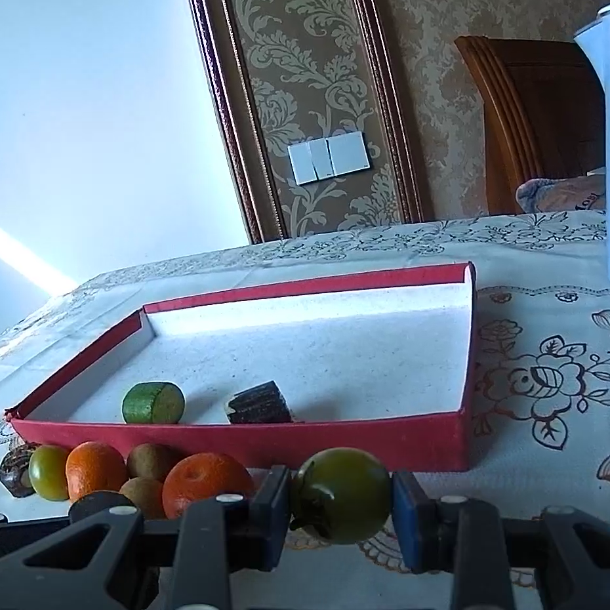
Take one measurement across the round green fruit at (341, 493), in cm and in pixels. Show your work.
Physical size ≈ 2.7 cm
Edges: (341, 448), (341, 543)
Size in the image = 543 - 448 = 95 px
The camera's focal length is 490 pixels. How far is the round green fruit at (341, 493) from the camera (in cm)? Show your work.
Distance from the camera = focal length · physical size / size in the image = 490 · 2.7 / 95 = 13.9 cm
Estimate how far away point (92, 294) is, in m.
0.744
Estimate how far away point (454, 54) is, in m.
1.074
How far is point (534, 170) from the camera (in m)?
1.092
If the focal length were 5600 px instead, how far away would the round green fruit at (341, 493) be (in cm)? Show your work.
Distance from the camera = focal length · physical size / size in the image = 5600 · 2.7 / 95 = 159.2 cm
